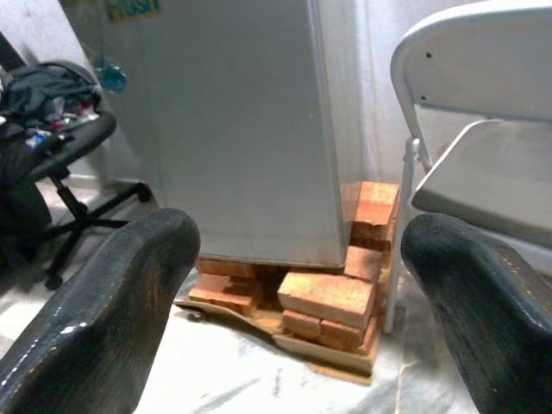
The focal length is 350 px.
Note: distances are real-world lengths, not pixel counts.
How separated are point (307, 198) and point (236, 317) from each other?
433mm

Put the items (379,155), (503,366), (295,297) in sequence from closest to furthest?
(503,366)
(295,297)
(379,155)

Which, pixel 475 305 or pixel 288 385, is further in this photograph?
pixel 288 385

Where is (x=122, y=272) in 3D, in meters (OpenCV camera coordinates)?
(-0.028, 0.012, 0.065)

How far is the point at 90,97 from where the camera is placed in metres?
1.24

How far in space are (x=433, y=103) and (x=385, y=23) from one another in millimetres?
389

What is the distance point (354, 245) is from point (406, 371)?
1.056 feet

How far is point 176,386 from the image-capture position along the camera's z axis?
0.88m

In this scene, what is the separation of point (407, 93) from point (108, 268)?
57.6 centimetres

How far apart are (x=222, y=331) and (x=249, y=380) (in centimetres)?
16.1

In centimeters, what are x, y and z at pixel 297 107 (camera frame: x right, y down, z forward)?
(3.5, -16.8, 59.0)

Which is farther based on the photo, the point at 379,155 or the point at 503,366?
the point at 379,155

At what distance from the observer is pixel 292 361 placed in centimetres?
86.4

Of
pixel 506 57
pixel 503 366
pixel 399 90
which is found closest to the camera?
pixel 503 366

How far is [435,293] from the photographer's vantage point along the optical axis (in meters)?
0.09

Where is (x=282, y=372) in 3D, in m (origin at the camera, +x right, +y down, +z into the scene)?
(0.015, 0.396, 0.851)

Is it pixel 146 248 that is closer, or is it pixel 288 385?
pixel 146 248

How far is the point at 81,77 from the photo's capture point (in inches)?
49.34

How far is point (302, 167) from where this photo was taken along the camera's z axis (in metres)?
0.66

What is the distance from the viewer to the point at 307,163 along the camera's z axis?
654 millimetres

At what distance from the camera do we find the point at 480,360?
0.07 m

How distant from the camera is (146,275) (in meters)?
0.07

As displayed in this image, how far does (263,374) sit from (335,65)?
709 mm
